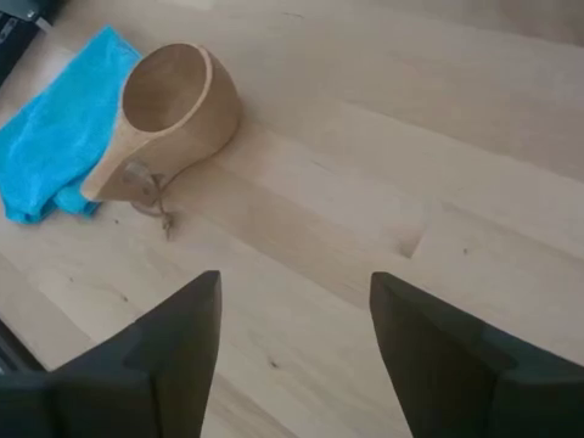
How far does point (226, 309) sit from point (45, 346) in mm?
189

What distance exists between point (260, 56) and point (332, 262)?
20.9cm

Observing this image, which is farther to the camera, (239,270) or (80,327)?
(80,327)

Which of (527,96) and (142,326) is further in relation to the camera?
(527,96)

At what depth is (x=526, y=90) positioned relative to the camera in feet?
0.941

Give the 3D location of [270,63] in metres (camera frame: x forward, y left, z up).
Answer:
(0.365, 0.020, 0.143)

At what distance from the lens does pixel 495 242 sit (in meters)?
0.264

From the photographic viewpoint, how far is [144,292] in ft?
1.099

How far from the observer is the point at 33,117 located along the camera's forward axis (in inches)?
17.43

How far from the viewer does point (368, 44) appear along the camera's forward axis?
33.9 centimetres

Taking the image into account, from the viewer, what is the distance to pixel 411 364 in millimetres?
83

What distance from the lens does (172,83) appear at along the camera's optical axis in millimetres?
348

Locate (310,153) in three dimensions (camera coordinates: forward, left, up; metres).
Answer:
(0.325, -0.015, 0.053)

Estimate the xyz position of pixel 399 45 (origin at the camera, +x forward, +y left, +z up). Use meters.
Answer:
(0.329, -0.088, 0.142)

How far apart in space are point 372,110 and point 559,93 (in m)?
0.125

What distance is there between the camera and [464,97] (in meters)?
0.299

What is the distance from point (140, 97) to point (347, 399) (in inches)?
11.43

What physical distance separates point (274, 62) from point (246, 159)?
98mm

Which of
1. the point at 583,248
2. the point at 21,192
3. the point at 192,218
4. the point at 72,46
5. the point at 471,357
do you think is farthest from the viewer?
the point at 72,46

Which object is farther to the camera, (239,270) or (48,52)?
(48,52)

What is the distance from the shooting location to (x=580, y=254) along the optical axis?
0.813 ft

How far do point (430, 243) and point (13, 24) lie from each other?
571 mm

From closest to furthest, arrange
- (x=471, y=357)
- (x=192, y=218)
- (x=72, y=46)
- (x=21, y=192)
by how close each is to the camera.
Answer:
(x=471, y=357), (x=192, y=218), (x=21, y=192), (x=72, y=46)
